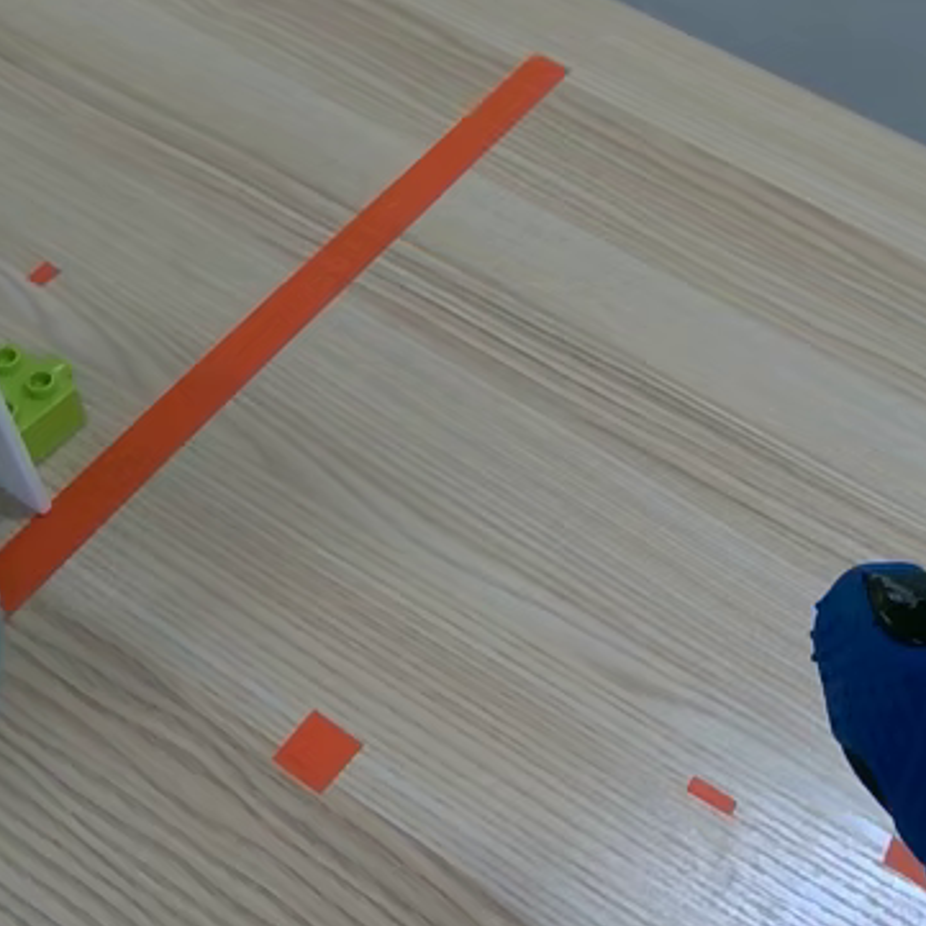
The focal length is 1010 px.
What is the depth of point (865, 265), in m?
0.423
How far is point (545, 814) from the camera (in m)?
0.301
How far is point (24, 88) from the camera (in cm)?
42.5
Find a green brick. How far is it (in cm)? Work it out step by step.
Location: (39, 391)
Edges: (22, 349), (63, 443)
Size in pixels = sqrt((63 - 22)^2 + (443 - 349)^2) = 103 px
Physical size: about 3.5 cm
Depth = focal length * physical size / size in pixels = 1010 * 3.5 / 103 = 34.3 cm
